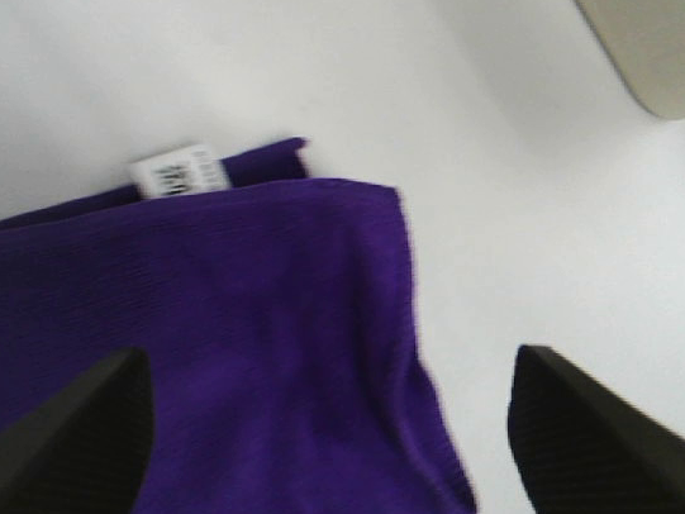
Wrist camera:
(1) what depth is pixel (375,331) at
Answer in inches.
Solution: 9.0in
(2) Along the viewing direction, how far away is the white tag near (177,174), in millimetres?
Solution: 204mm
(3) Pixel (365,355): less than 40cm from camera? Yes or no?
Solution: yes
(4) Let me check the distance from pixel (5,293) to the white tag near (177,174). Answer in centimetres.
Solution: 6.2cm
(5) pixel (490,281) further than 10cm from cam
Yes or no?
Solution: yes
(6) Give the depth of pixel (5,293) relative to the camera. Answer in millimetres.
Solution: 177mm
